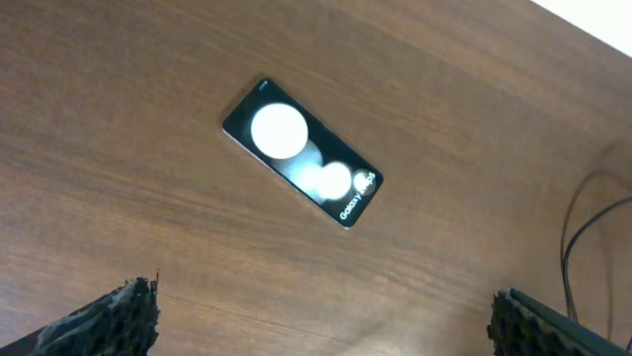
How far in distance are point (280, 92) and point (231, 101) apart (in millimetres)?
49

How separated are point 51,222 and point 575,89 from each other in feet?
2.070

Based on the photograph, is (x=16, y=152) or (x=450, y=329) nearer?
(x=16, y=152)

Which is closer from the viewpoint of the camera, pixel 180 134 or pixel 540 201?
pixel 180 134

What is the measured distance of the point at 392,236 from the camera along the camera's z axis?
39.5cm

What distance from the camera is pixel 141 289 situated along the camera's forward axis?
91mm

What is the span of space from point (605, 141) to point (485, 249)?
258 mm

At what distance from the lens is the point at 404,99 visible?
42.2 centimetres

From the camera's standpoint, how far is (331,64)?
404 mm

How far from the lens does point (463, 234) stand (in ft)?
1.370

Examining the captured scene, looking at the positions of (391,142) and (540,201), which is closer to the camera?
(391,142)

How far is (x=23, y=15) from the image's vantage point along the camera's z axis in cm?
33.4

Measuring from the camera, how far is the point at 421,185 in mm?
412

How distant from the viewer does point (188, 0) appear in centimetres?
37.3

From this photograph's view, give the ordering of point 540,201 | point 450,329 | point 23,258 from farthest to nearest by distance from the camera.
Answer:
1. point 540,201
2. point 450,329
3. point 23,258

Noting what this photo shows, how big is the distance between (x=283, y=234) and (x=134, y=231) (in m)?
0.133

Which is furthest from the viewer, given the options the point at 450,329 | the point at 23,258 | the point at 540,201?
the point at 540,201

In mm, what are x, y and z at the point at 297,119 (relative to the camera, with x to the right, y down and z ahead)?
(-19, -59, 377)

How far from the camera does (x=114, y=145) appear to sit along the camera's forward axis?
338 mm

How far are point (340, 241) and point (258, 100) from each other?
0.540 feet

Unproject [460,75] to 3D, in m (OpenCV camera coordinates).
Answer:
(0.179, -0.126, 0.447)

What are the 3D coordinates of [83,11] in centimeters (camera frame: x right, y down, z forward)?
(-21.5, -15.4, 34.7)

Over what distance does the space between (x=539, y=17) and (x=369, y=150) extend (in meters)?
0.328
